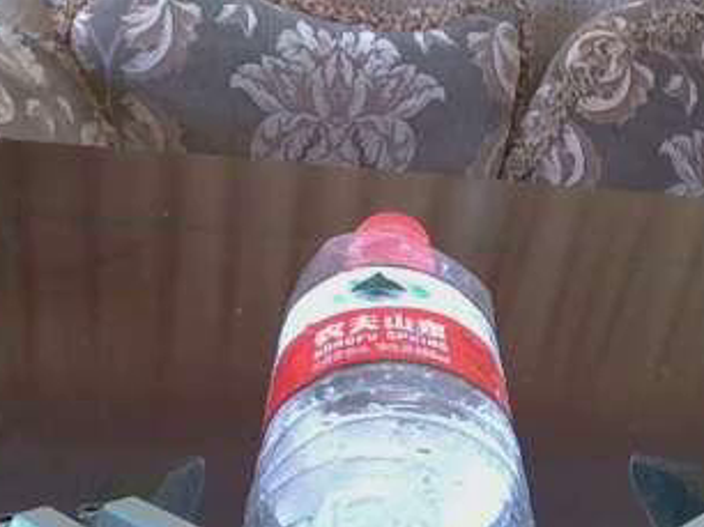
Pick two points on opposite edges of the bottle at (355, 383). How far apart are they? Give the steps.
True size ≈ 5.9 cm
Endpoints: (272, 383), (504, 383)
Size in the image = 504 - 272 = 232 px
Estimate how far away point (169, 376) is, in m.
0.302
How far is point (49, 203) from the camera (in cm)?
39.1
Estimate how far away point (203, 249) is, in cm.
37.4
